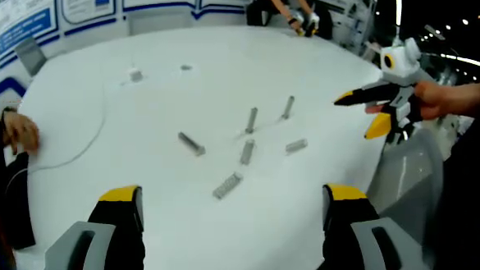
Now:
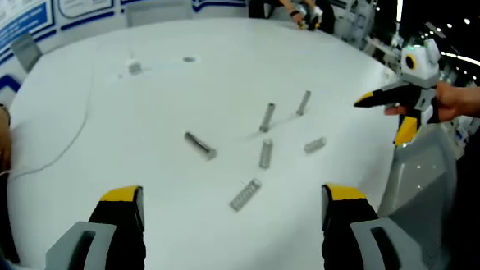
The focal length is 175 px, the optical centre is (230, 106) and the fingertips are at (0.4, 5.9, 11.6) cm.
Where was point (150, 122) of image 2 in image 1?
[149, 124]
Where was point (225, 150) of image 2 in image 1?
[213, 148]
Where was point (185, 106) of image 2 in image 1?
[179, 110]
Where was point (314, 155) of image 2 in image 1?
[295, 155]
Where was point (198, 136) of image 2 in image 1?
[190, 135]
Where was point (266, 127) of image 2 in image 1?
[251, 129]
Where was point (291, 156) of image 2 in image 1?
[273, 155]
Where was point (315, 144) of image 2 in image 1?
[296, 145]
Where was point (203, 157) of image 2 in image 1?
[193, 153]
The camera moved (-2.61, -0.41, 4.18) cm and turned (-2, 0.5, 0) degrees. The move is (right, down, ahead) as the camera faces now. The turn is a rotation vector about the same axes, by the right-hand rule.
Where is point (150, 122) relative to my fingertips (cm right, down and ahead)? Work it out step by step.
In image 1: (149, 124)
Lens distortion: small
Without the rotation = (149, 124) rotated by (2, -0.5, 0) degrees = (147, 118)
Shift in y = 118 - 122 = -4 px, too small to triangulate
Depth by eye ~ 28.9 cm
Right of the camera ~ -14.3 cm
Down from the camera ~ 2.9 cm
Offset = (right, down, depth) - fingertips = (-14.3, 2.9, 28.9) - (0.4, 5.9, 11.6) = (-14.7, -3.0, 17.3) cm
Between the fingers? no
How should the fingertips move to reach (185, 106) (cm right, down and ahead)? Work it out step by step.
In image 1: (179, 110)
Lens distortion: small
Without the rotation = (179, 110) rotated by (2, -0.5, 0) degrees = (177, 104)
Shift in x = 177 - 185 = -8 px, too small to triangulate
Depth by eye ~ 33.6 cm
Right of the camera ~ -8.9 cm
Down from the camera ~ -0.1 cm
Offset = (right, down, depth) - fingertips = (-8.9, -0.1, 33.6) - (0.4, 5.9, 11.6) = (-9.3, -6.0, 22.0) cm
Between the fingers? no
